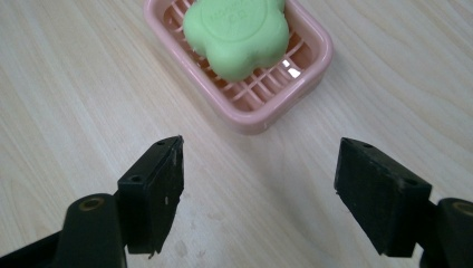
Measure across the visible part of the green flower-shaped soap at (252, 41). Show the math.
Actual size: about 6.2 cm
Edges: (186, 41), (288, 41)
Apparent size = 288 - 186 = 102 px
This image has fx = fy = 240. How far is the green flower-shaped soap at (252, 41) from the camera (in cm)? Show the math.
Depth = focal length * actual size / apparent size = 240 * 6.2 / 102 = 14.6 cm
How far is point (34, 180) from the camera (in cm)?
19.0
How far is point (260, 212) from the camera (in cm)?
17.3
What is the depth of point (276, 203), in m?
0.173
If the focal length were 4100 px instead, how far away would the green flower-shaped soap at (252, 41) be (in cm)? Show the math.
Depth = focal length * actual size / apparent size = 4100 * 6.2 / 102 = 249.2 cm
